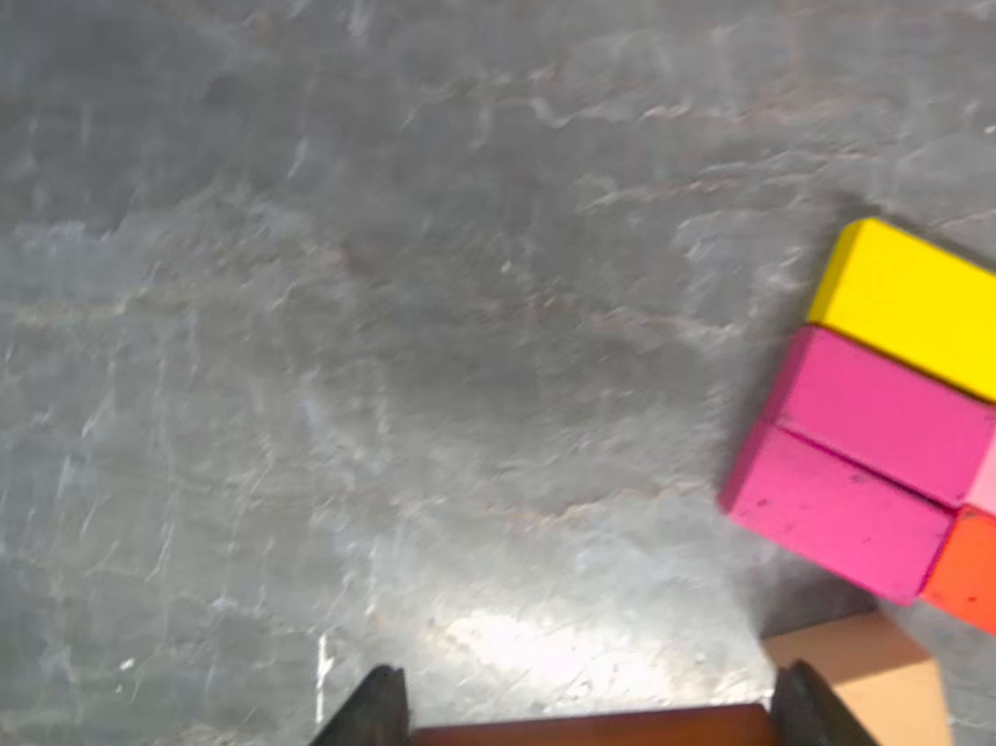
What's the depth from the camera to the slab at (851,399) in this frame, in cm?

approx. 16.8cm

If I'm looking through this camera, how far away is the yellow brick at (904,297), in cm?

approx. 16.7cm

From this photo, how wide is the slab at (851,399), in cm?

approx. 2.9cm

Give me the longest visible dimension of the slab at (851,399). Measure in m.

approx. 0.063m

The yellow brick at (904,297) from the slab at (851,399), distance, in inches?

approx. 1.2in

